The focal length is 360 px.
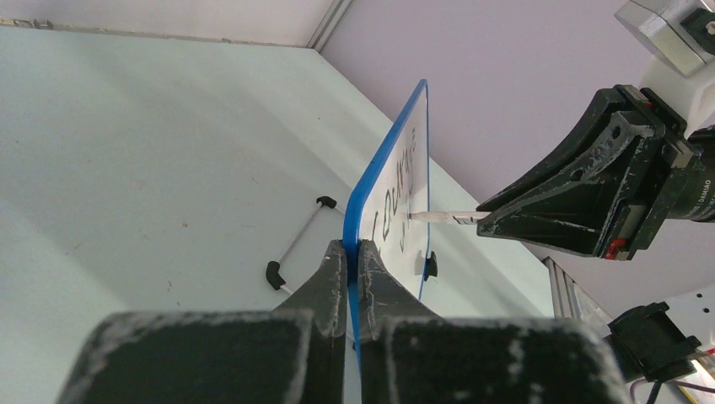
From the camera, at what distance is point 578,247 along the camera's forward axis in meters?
0.250

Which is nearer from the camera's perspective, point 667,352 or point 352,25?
point 667,352

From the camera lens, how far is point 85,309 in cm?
22.1

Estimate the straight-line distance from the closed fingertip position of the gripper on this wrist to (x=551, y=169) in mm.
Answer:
171

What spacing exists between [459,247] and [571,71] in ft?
1.337

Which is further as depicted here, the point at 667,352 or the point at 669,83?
the point at 667,352

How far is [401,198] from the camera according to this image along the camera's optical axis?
0.760ft

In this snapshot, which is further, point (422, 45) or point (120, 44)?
point (422, 45)

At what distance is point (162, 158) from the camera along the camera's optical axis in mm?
339

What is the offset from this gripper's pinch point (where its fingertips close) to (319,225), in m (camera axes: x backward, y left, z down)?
(-0.263, 0.044, 0.007)

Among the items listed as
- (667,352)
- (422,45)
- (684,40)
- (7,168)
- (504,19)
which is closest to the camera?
(684,40)

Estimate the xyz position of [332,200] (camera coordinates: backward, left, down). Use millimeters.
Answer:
(-450, 34, -2)

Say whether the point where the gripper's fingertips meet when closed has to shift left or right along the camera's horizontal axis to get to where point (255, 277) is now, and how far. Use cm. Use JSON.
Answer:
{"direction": "left", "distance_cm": 8.9}

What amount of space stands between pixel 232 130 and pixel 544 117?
0.602 m

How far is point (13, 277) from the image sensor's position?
21.1 centimetres

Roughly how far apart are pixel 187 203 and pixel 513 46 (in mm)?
663

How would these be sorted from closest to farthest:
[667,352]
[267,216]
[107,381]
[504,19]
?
1. [107,381]
2. [267,216]
3. [667,352]
4. [504,19]

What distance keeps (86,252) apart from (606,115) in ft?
1.146

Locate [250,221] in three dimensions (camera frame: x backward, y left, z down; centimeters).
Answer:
(-35.3, 10.6, 1.9)

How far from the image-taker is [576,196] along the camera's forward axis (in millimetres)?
235

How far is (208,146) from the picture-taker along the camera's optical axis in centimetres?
38.9

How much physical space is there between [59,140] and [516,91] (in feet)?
2.385

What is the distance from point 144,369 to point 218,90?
499 millimetres

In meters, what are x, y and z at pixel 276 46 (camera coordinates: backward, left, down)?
(-0.701, 0.162, -0.303)

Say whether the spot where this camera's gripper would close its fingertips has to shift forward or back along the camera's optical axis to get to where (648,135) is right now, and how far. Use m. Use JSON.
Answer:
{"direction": "forward", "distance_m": 0.042}

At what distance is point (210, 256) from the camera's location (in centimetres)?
29.9

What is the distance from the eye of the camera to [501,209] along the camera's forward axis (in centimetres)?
26.1
